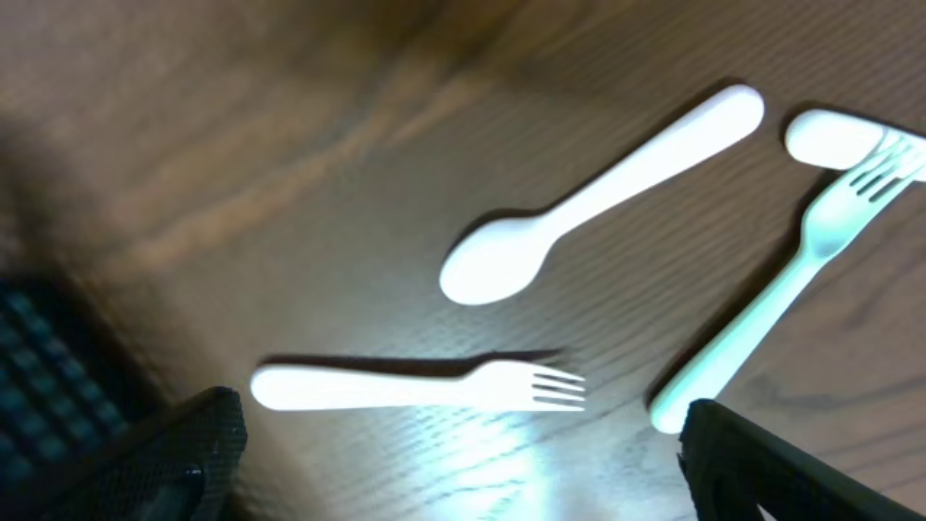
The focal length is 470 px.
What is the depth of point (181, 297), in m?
0.231
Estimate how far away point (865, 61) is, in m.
0.198
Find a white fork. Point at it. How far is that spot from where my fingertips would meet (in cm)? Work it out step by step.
Where the fingertips would meet: pixel (457, 431), depth ≈ 9.5 cm
White fork: pixel (421, 387), depth ≈ 23.2 cm
Forward = object depth - fingertip depth = 23.2 - 9.5 = 13.7 cm
Right of the fingertips ≈ -1.8 cm
Down from the fingertips ≈ 2.9 cm
Straight-line distance = √(forward² + right² + down²) = √(13.7² + (-1.8)² + 2.9²) = 14.1 cm
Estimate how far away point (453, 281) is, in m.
0.219
